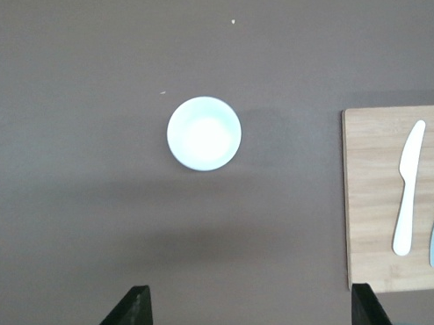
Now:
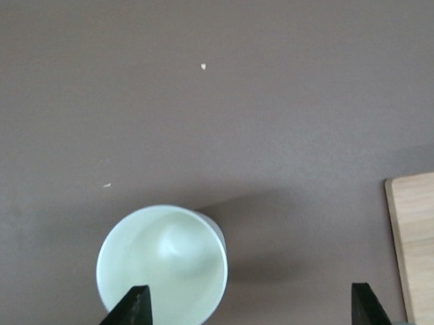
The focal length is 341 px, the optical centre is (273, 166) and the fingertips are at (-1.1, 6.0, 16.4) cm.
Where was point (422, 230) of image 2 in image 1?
[360, 143]
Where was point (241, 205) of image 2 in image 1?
[249, 116]
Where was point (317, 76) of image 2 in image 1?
[307, 38]
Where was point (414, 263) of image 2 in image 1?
[352, 162]
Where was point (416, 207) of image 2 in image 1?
[359, 128]
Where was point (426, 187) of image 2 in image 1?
[366, 116]
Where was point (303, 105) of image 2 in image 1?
[295, 56]
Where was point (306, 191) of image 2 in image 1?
[291, 111]
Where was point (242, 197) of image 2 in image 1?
[250, 110]
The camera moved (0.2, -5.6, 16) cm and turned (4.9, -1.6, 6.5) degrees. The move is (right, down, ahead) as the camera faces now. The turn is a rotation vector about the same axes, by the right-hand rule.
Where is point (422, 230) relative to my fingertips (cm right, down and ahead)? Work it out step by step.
Same point in image 1: (360, 143)
Lens distortion: small
With the camera's turn undone = (360, 143) rotated by (-4.9, 1.6, -6.5) degrees = (368, 162)
Parallax in y = 162 - 230 = -68 px
Pixels from centre = 162 - 166 = -4 px
Depth = (focal length * move down - pixels from centre * move ahead) / parallax = (341 * (-5.6) - (-4) * 16) / (-68) = (-1909.6 - (-64)) / (-68) = -1845.6 / (-68) = 27.1 cm
Right of the camera = (x - centre x) * depth / focal length = (422 - 273) * 27.1 / 341 = 11.8 cm
Down from the camera = (y - centre y) * depth / focal length = (230 - 166) * 27.1 / 341 = 5.1 cm
Offset = (right, down, depth) - fingertips = (11.8, 5.1, 27.1) - (-1.1, 6.0, 16.4) = (12.9, -0.9, 10.7) cm
Would closing now pinch that exact spot? no
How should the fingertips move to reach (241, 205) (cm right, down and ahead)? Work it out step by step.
Same point in image 1: (249, 116)
Lens distortion: small
With the camera's turn undone = (249, 116) rotated by (-4.9, 1.6, -6.5) degrees = (255, 148)
Parallax in y = 148 - 205 = -57 px
Pixels from centre = 148 - 166 = -18 px
Depth = (focal length * move down - pixels from centre * move ahead) / parallax = (341 * (-5.6) - (-18) * 16) / (-57) = (-1909.6 - (-288)) / (-57) = -1621.6 / (-57) = 28.4 cm
Right of the camera = (x - centre x) * depth / focal length = (241 - 273) * 28.4 / 341 = -2.7 cm
Down from the camera = (y - centre y) * depth / focal length = (205 - 166) * 28.4 / 341 = 3.2 cm
Offset = (right, down, depth) - fingertips = (-2.7, 3.2, 28.4) - (-1.1, 6.0, 16.4) = (-1.6, -2.8, 12.0) cm
Would closing now pinch that exact spot? no
